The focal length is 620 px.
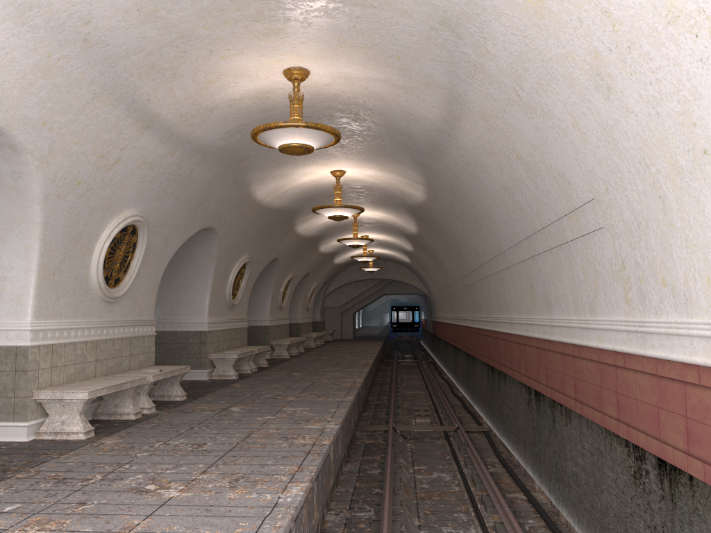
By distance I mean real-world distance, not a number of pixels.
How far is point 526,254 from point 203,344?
282 inches

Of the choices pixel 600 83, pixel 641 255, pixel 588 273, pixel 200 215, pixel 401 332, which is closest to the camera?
pixel 600 83

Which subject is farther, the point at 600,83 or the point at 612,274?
the point at 612,274

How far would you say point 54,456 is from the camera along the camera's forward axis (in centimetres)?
563

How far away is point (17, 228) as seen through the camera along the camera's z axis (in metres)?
6.33

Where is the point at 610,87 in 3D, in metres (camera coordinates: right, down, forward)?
(1.59, -1.11, 3.83)

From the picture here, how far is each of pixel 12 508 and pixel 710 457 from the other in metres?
4.38

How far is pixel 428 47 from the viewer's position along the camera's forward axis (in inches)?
218

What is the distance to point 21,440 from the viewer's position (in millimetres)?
6310

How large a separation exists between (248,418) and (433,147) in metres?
4.31

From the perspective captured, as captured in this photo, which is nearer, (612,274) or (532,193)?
(612,274)

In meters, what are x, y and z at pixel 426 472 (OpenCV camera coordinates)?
(1.09, 3.16, 9.41)

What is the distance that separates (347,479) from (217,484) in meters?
4.26

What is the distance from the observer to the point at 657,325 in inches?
162

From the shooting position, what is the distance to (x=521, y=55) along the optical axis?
4.58 metres

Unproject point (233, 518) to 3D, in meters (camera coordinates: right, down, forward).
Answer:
(-0.77, 1.59, 3.87)

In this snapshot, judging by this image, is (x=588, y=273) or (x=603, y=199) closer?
(x=603, y=199)

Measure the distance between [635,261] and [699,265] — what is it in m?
0.91

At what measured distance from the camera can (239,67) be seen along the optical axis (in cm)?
664

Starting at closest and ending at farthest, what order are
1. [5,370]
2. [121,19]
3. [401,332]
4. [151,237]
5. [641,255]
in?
[641,255] → [121,19] → [5,370] → [151,237] → [401,332]

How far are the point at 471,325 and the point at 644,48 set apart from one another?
11.8 meters

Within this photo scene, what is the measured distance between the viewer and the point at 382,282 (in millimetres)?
32425

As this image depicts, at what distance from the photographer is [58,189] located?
6.33 meters
